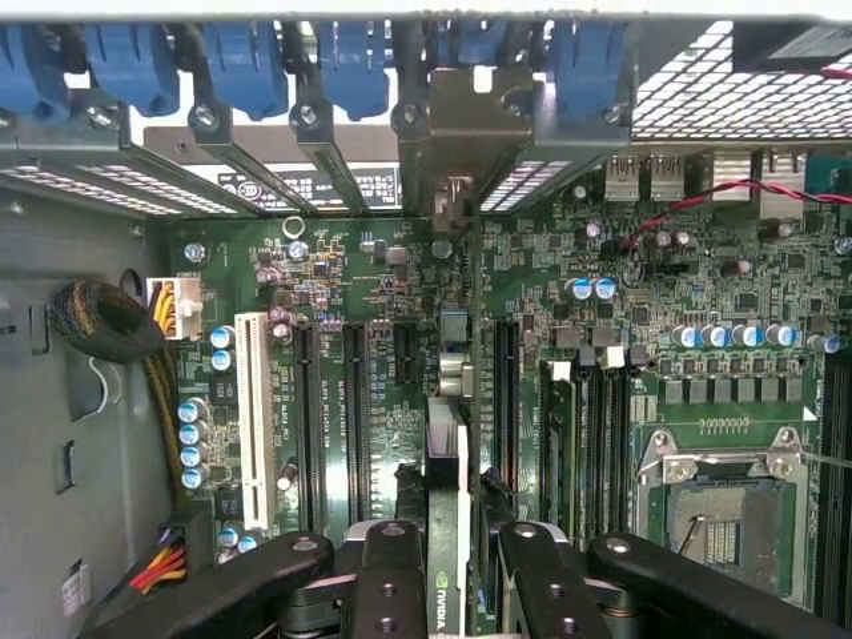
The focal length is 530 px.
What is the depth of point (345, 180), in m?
0.147
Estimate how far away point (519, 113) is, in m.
0.105
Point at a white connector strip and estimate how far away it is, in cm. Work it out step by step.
Position in the image: (249, 325)
Edge pixels: (251, 313), (261, 527)
Apparent size = sqrt((261 - 251)^2 + (527 - 313)^2) = 214 px
True size: about 8.5 cm
Depth = focal length * true size / apparent size = 530 * 8.5 / 214 = 21.1 cm
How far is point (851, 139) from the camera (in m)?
0.172
